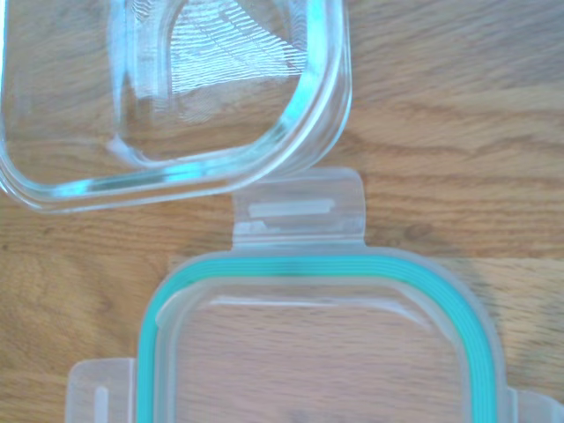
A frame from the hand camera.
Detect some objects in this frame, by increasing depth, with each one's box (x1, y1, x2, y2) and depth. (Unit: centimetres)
clear glass food container: [66, 168, 564, 423], 17.9 cm
clear plastic container lid: [153, 277, 468, 423], 18.2 cm
clear plastic container lid: [0, 0, 351, 211], 22.8 cm

